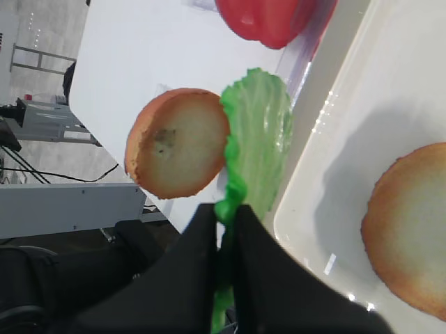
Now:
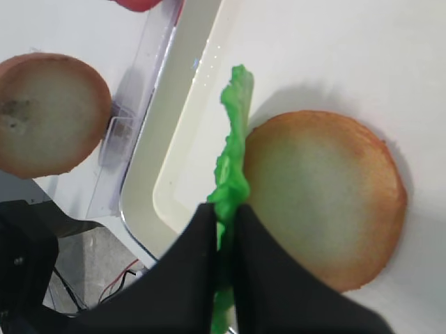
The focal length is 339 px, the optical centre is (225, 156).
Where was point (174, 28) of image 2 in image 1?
[309, 63]
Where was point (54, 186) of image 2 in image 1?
[170, 207]
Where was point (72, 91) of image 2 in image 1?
[207, 121]
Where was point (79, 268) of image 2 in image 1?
hidden
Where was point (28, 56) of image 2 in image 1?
[178, 91]
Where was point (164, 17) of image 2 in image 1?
[292, 53]
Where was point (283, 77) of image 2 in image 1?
[427, 107]
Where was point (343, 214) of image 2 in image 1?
out of view
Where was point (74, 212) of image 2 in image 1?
hidden
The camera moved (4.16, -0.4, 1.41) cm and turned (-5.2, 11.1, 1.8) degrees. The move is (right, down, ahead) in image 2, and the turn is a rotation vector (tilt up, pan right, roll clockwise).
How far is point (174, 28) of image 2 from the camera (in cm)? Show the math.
Match in image 1: (309, 63)
Lens distortion: small
Without the rotation = (309, 63) rotated by (5.2, -11.1, -1.8) degrees = (240, 30)
Disparity in x = 240 - 174 = 66 px
Pixels from centre = 240 - 225 = 15 px
Depth = (focal length * move right - pixels from centre * move ahead) / disparity = (339 * 4.16 - 15 * 1.41) / 66 = (1410.24 - 21.15) / 66 = 1389.09 / 66 = 21.0 cm
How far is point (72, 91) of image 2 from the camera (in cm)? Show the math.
Match in image 1: (207, 121)
Lens distortion: small
Without the rotation = (207, 121) rotated by (5.2, -11.1, -1.8) degrees = (137, 90)
Disparity in x = 137 - 72 = 65 px
Pixels from centre = 137 - 225 = -88 px
Depth = (focal length * move right - pixels from centre * move ahead) / disparity = (339 * 4.16 - (-88) * 1.41) / 65 = (1410.24 - (-124.08)) / 65 = 1534.32 / 65 = 23.6 cm
